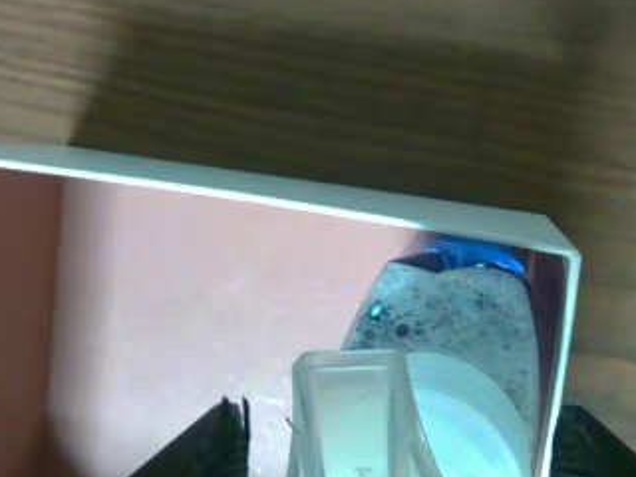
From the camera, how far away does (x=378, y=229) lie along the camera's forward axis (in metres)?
0.24

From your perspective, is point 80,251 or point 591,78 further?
point 80,251

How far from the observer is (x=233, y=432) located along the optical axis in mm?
91

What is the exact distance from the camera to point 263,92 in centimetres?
24.4

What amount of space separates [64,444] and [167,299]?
79 mm

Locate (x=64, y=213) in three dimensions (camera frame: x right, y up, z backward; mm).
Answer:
(-100, 10, -271)

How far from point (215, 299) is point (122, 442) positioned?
7.4cm

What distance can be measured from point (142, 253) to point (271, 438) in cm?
8.9

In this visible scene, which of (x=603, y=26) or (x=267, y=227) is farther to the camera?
(x=267, y=227)

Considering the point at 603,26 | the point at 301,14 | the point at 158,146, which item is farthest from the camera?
the point at 158,146

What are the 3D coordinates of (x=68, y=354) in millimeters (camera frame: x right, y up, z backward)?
(-101, -47, -279)

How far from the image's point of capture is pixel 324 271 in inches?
9.69

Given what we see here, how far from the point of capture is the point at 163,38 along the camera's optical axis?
25.2 centimetres

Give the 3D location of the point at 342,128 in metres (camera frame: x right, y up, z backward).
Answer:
(0.010, 0.041, -0.238)

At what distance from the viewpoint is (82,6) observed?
0.26m

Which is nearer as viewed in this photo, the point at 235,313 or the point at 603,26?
the point at 603,26

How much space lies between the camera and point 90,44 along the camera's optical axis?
0.26 meters

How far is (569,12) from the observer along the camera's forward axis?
0.21 metres

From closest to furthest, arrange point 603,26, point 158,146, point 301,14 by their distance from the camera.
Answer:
point 603,26, point 301,14, point 158,146

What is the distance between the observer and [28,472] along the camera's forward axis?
11.01 inches

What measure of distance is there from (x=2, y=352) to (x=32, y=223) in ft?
0.16

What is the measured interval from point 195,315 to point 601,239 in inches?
6.17

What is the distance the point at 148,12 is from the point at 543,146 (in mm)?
157
